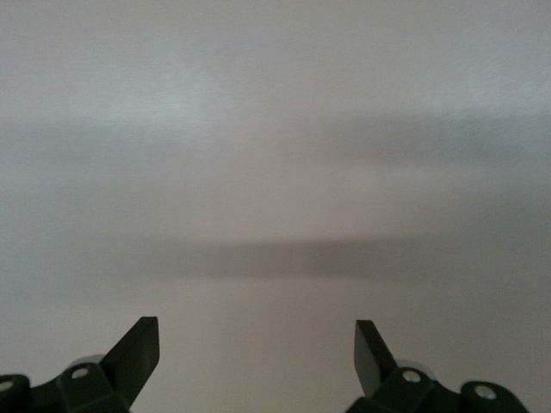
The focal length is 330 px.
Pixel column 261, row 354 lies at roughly 27.3 centimeters from the camera.
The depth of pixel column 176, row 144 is 23.5 centimeters.
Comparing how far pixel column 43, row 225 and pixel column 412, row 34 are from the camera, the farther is pixel column 43, row 225.
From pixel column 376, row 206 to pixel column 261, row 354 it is 15.1 centimeters.
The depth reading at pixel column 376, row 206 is 23.7 centimeters.
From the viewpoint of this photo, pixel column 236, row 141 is 23.2 centimeters away.
